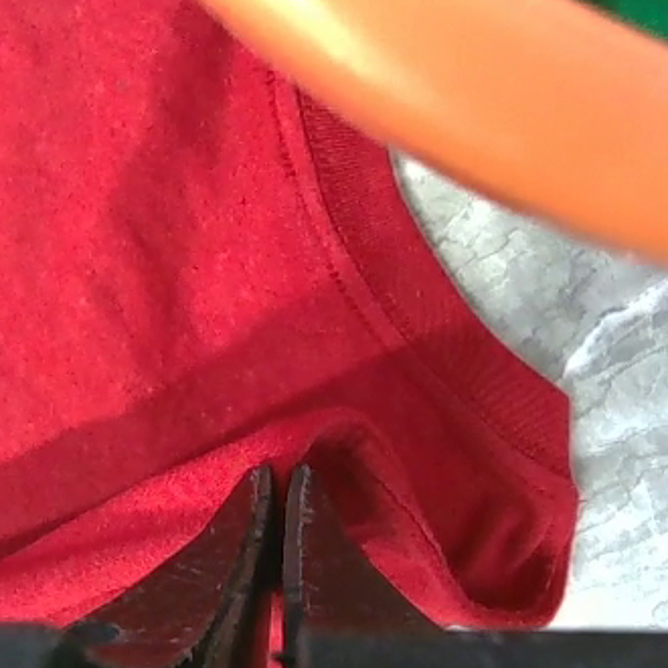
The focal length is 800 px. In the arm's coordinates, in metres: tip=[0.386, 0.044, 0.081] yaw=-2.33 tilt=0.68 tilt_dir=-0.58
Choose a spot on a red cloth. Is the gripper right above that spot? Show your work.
Red cloth: at (15, 264)
Where the gripper would land: (327, 411)
Offset right in the image ≈ -0.085 m
Offset up in the image ≈ 0.038 m
Image right, in the arm's axes = (cos(yaw), sin(yaw)) = (cos(-2.33), sin(-2.33)) = (-0.688, -0.725)
Image up, in the arm's axes = (-sin(yaw), cos(yaw)) = (0.725, -0.688)
Move = offset right × image right + offset up × image up = -0.085 × (-0.688, -0.725) + 0.038 × (0.725, -0.688) = (0.086, 0.035) m
Goal = tip + move = (0.386, 0.044) + (0.086, 0.035) = (0.472, 0.079) m
Distance to move = √(0.086² + 0.035²) = 0.093 m
Lined up (within 0.02 m)? 0.093 ≥ 0.02, so no
